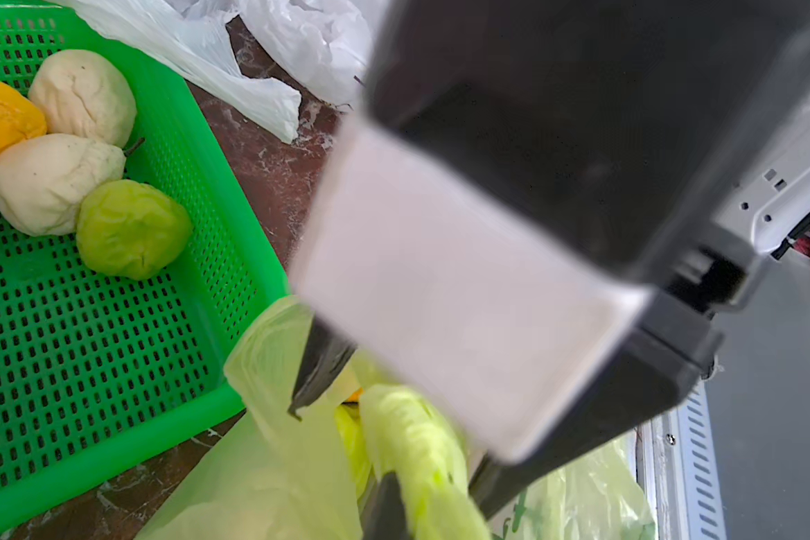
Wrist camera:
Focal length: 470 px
[INFO] distance camera to the green basket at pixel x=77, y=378: 12 inches
[INFO] sideways offset of the green basket from fingertips: Left 9 inches
